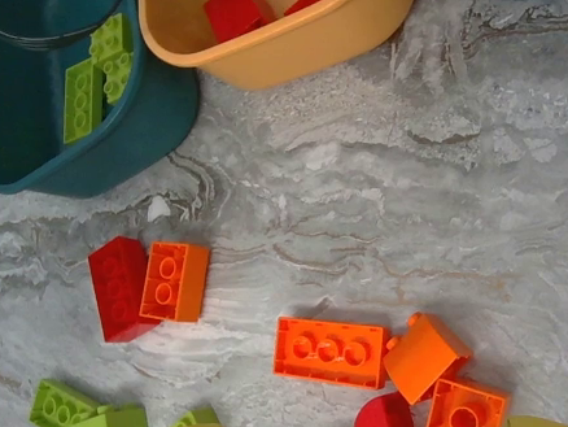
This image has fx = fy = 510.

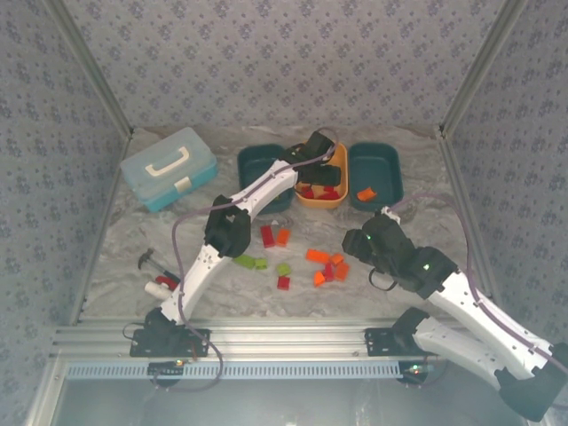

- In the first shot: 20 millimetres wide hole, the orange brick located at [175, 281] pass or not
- No.
